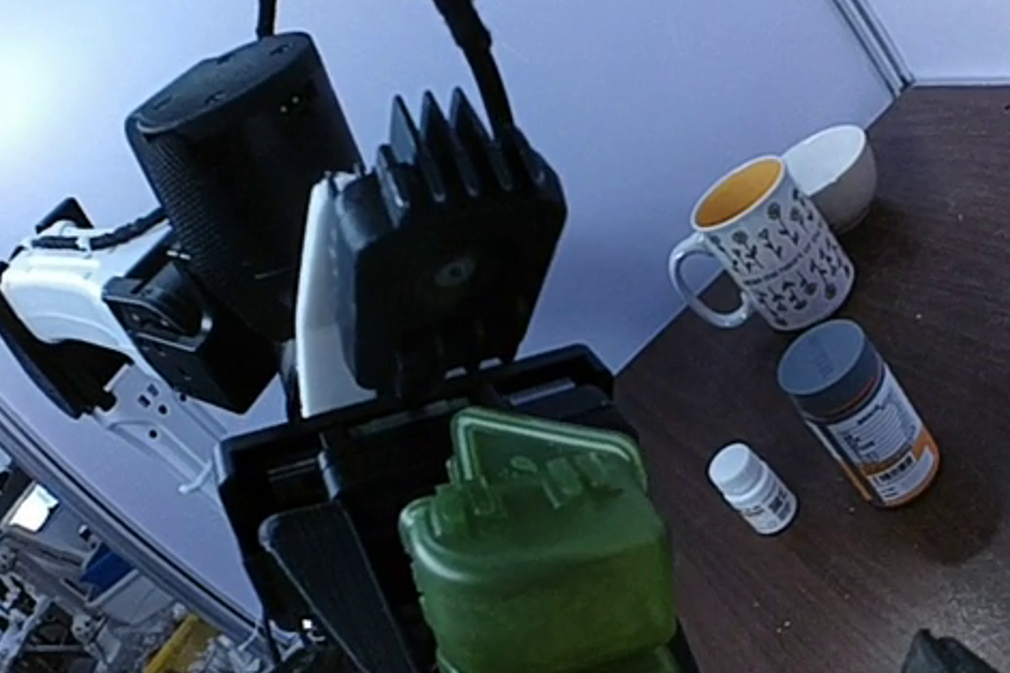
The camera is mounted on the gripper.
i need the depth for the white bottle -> 417 millimetres
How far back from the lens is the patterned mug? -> 521 millimetres
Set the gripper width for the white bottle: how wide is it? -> 31 millimetres
